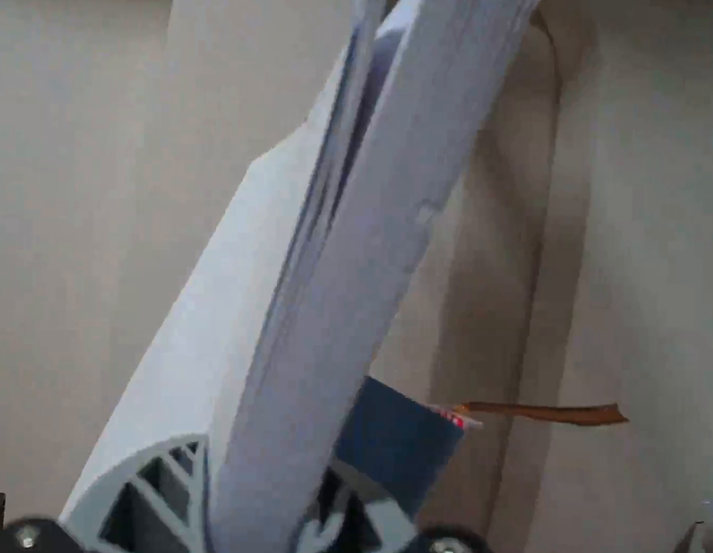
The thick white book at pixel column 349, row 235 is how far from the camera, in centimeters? approx. 8.1 centimeters
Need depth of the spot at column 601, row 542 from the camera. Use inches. approx. 68.0 inches
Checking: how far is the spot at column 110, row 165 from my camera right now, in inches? approx. 50.1 inches
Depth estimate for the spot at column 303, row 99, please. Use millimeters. approx. 1293 millimeters
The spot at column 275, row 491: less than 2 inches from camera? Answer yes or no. no
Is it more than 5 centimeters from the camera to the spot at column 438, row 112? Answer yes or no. yes
